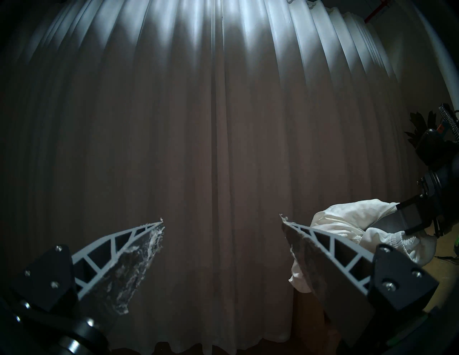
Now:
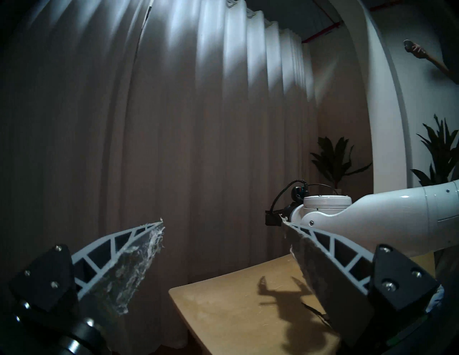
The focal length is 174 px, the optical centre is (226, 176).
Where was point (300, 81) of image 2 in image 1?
[376, 59]
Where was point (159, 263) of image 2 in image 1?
[266, 251]
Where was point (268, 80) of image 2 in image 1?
[347, 63]
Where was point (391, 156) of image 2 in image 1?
out of view
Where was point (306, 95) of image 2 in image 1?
[386, 71]
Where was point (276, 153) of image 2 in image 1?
[372, 135]
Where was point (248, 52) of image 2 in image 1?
[321, 39]
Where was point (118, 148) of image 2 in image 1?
[224, 143]
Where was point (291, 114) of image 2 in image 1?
[378, 93]
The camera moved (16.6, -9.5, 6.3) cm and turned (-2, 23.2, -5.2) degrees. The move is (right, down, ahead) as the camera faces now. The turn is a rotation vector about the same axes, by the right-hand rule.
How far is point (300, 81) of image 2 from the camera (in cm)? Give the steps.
Same point in image 1: (376, 59)
Lens distortion: too large to triangulate
Estimated depth ≈ 175.7 cm
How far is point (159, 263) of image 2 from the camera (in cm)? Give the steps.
Same point in image 1: (266, 251)
Lens distortion: too large to triangulate
Estimated depth ≈ 94.7 cm
